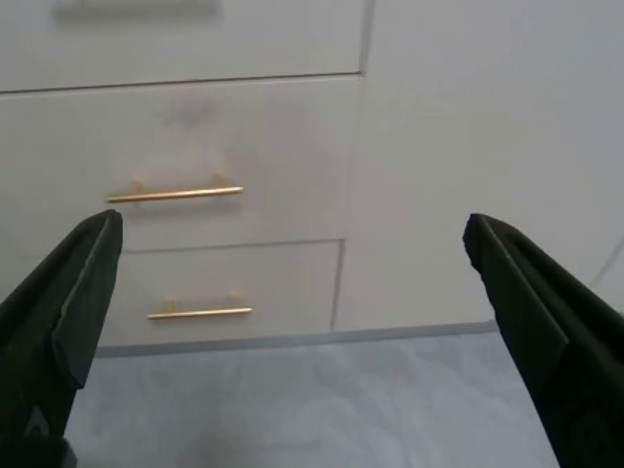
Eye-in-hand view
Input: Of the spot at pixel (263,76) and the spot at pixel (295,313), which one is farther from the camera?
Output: The spot at pixel (295,313).
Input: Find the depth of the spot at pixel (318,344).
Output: 0.848 m.
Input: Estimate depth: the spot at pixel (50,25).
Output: 0.378 m.
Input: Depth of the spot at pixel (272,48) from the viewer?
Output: 0.425 m.
